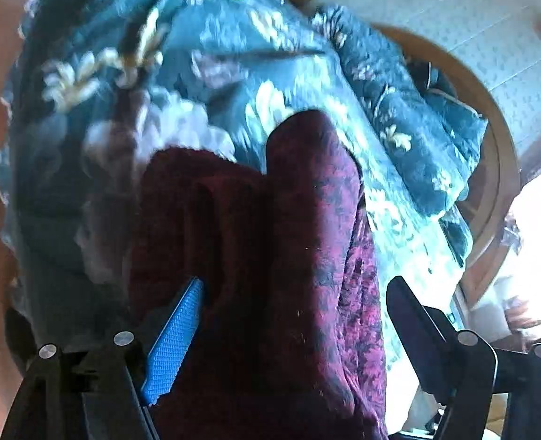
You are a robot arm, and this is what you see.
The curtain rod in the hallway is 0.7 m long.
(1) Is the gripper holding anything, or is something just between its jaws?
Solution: A dark maroon piece of fabric is between the spread jaws, but it doesn't look firmly gripped.
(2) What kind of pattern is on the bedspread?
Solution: It has pale flowers on a dark teal background.
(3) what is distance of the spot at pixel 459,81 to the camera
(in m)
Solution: roughly 1.41 m
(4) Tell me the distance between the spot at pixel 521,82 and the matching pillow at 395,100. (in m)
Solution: roughly 1.17 m
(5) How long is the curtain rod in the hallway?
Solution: The curtain rod in the hallway is 0.7 m long.
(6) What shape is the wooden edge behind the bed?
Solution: Curved, like an arc
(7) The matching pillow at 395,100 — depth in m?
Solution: roughly 1.06 m
